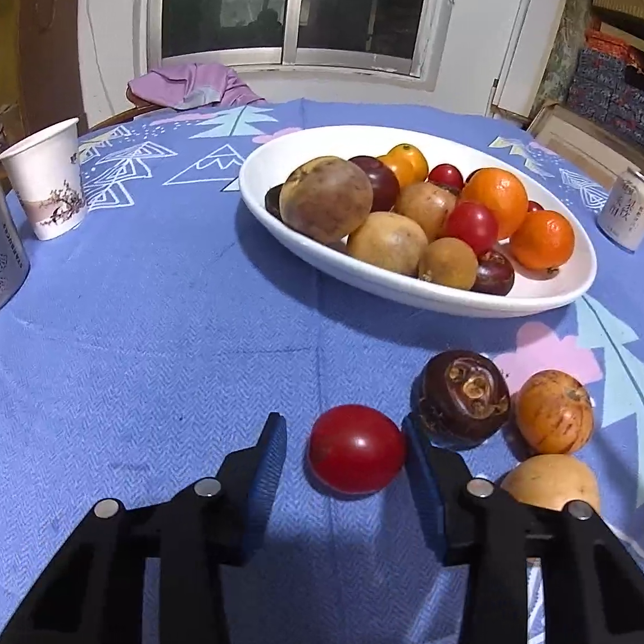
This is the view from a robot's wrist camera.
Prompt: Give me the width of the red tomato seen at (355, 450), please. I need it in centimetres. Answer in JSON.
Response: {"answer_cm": 3.1}

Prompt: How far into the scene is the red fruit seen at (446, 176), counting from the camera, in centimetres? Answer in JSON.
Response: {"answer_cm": 23.7}

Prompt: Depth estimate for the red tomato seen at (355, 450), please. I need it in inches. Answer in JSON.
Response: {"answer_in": 3.9}

